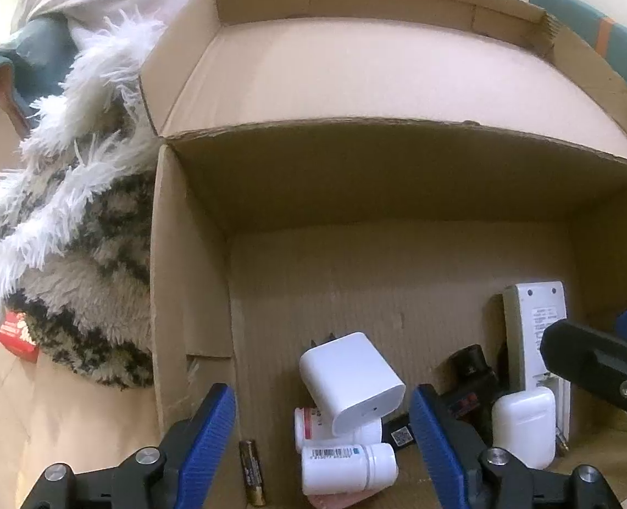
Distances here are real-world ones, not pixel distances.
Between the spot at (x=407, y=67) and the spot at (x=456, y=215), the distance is 11 centimeters.
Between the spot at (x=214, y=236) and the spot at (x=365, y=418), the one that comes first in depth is the spot at (x=365, y=418).
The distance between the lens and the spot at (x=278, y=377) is 19 centimeters.
